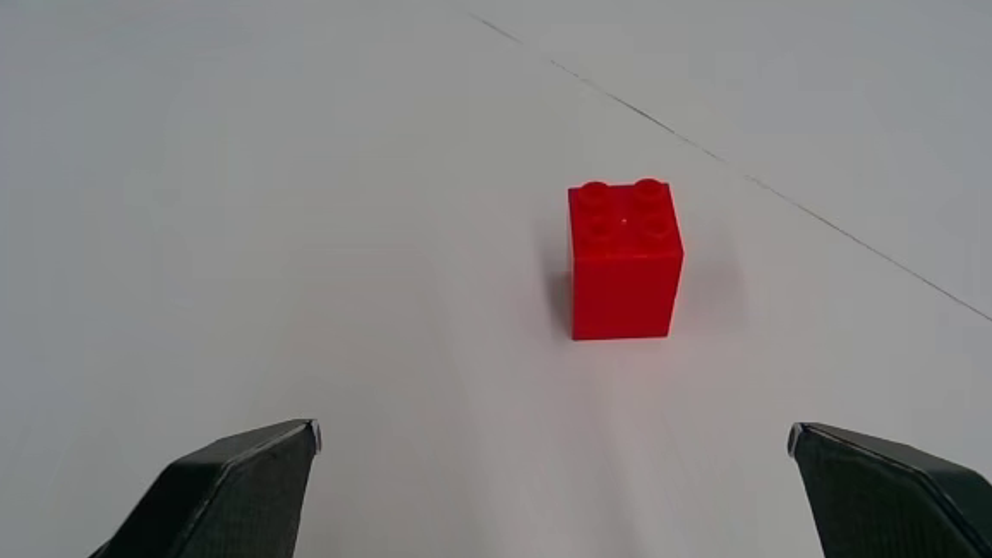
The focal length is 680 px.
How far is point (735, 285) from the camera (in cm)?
22.5
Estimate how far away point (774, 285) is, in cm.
22.4
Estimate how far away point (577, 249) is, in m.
0.19
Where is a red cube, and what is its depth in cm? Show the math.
Pixel: (623, 230)
Edges: (624, 186), (628, 337)
Apparent span = sqrt((628 - 624)^2 + (337 - 186)^2) = 151 px
True span: about 4.6 cm
Depth = focal length * true span / apparent span = 680 * 4.6 / 151 = 20.7 cm
